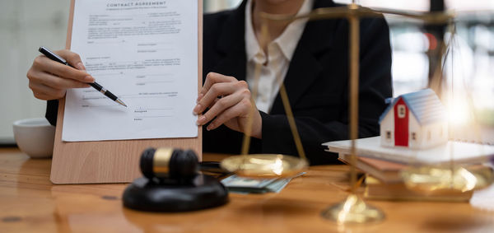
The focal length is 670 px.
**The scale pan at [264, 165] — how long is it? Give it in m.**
0.088m

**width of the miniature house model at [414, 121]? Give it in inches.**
3.1in

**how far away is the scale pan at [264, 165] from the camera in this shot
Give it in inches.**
27.3in

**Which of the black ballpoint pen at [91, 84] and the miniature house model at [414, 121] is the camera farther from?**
the black ballpoint pen

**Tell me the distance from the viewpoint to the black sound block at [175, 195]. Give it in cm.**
69.4cm

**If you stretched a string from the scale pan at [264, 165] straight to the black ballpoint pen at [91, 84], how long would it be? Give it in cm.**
32.0cm

